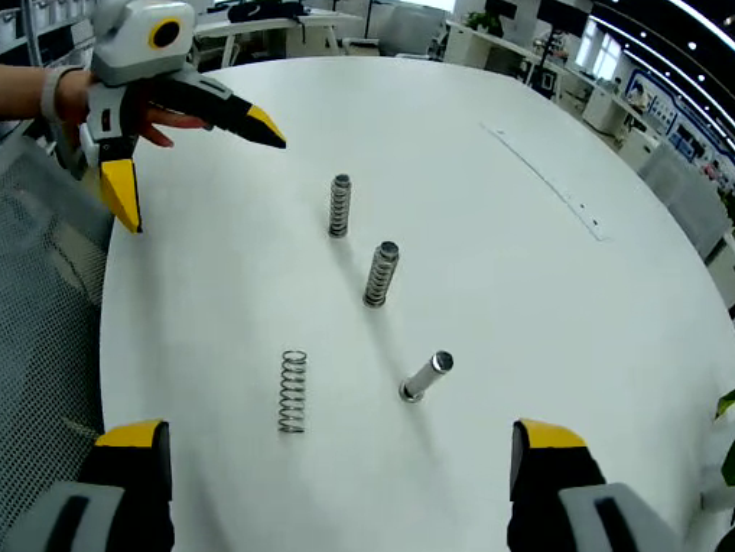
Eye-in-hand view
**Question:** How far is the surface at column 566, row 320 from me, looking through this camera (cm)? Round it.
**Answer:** 25

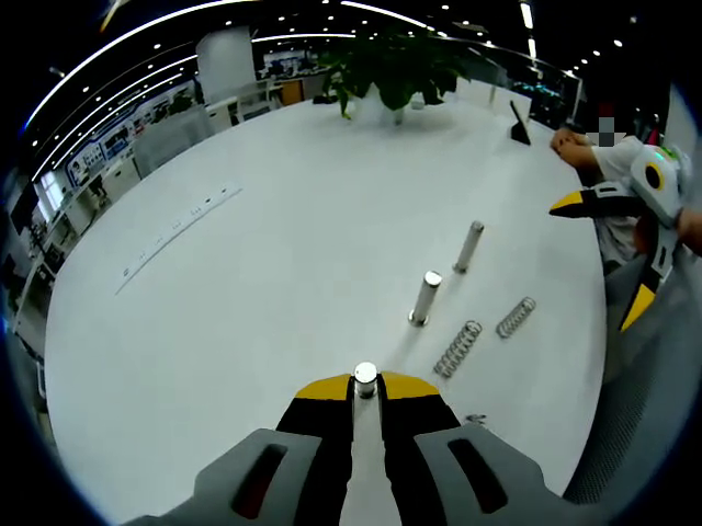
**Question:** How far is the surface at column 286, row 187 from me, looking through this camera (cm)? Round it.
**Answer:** 34

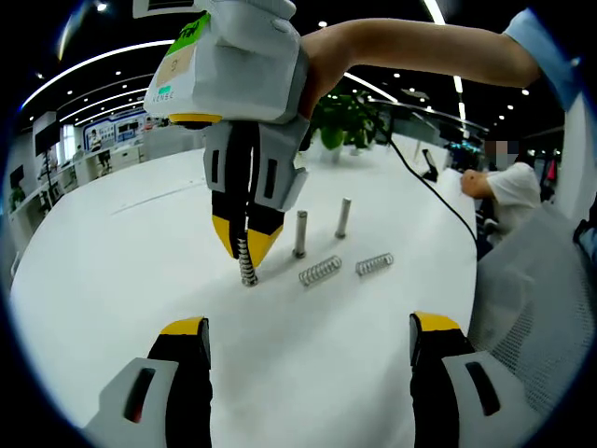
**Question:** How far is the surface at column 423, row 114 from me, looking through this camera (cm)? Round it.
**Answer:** 409

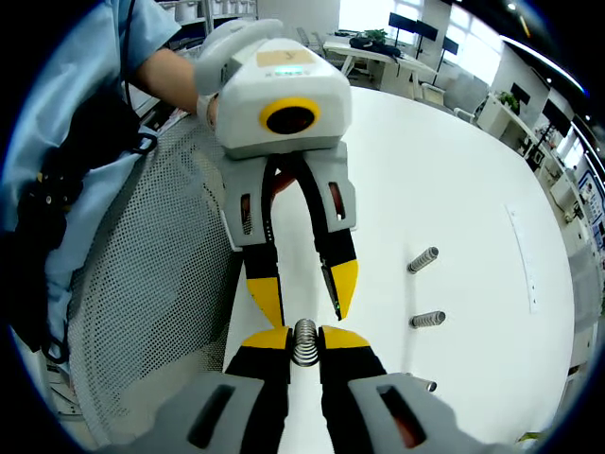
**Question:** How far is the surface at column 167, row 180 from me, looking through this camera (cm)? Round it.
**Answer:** 19

